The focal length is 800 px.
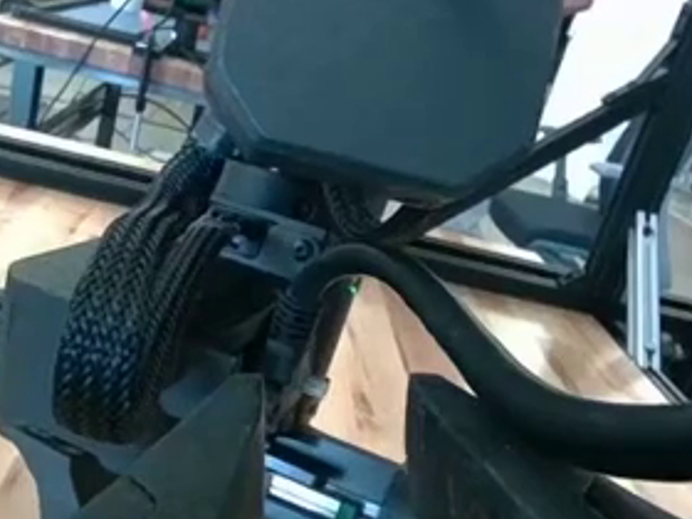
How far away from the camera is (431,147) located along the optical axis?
0.14m

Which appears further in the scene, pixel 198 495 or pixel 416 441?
pixel 416 441

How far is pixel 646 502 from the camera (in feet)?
0.24

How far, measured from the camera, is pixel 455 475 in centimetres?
8.7

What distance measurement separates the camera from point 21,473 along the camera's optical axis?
1.164ft

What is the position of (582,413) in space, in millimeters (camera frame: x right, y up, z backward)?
(23, -15, -80)

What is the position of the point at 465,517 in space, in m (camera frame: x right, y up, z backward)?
(0.012, -0.027, -0.084)

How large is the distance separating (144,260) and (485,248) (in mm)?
729

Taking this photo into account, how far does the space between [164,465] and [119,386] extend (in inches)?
3.24

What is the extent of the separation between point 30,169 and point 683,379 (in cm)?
67.9

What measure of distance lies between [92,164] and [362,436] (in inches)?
17.87

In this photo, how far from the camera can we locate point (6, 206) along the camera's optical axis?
2.170 feet

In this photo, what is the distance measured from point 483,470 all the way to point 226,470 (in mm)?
25

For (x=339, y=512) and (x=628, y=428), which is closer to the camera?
(x=628, y=428)

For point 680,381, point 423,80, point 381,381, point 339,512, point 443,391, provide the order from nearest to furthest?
point 443,391, point 423,80, point 339,512, point 381,381, point 680,381

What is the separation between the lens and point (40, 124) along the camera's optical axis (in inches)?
77.65

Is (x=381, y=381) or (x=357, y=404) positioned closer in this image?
(x=357, y=404)

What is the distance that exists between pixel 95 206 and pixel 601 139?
52.6 centimetres

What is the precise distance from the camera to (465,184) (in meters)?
0.14

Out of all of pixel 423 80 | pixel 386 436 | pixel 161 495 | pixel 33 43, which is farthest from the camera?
pixel 33 43

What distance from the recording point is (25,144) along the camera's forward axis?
2.576ft

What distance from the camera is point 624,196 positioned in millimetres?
789

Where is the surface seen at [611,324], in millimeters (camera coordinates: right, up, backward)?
(259, -65, -813)
